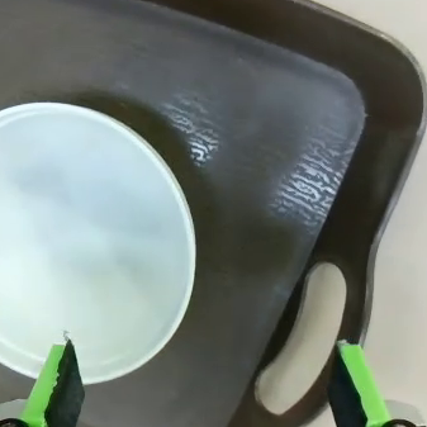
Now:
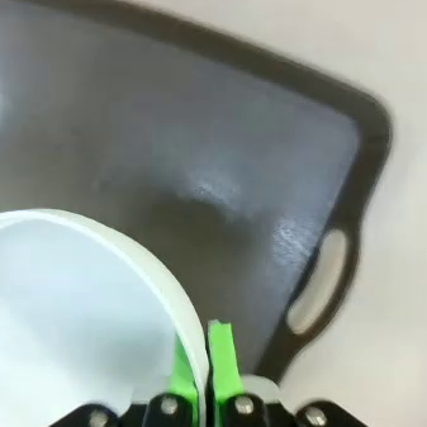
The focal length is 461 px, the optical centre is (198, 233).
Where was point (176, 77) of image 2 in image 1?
[57, 28]
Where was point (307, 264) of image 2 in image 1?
[286, 308]
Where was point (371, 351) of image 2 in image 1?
hidden
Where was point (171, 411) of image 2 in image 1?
on the gripper
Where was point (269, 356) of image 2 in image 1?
out of view
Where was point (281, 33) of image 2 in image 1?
out of view
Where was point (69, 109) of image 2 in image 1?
out of view
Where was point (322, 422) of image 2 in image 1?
on the gripper
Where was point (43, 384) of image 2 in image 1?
out of view
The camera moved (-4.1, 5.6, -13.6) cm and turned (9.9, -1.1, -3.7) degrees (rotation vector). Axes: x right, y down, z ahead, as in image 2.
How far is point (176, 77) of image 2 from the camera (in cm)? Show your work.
Same point in image 1: (57, 28)
Lens distortion: too large to triangulate
Estimated depth: about 34.9 cm
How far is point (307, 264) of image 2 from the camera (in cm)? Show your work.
Same point in image 1: (286, 308)
Lens distortion: small
Corrected for the turn = (286, 308) rotated by (-9.9, 1.1, 3.7) degrees = (292, 400)
Parallax in y = 400 - 264 = 136 px
Pixels from centre = 400 - 233 = 167 px
Depth = (focal length * move down - pixels from centre * move ahead) / parallax = (461 * 5.6 - 167 * (-13.6)) / 136 = (2581.6 - (-2271.2)) / 136 = 4852.8 / 136 = 35.7 cm
